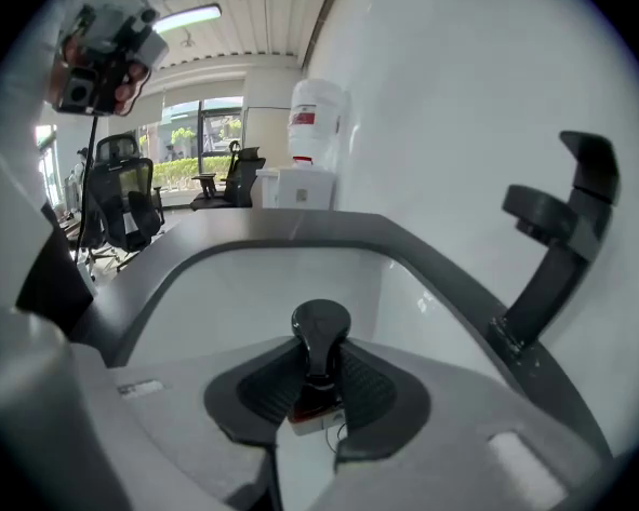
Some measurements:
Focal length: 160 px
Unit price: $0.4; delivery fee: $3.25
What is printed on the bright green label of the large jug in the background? The label is red, not green.
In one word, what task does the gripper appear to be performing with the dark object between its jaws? Grasping
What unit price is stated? $0.4
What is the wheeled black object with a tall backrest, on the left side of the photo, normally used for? Sitting at a desk
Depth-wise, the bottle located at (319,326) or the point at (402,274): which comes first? The bottle located at (319,326).
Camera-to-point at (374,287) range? 24.9 cm.
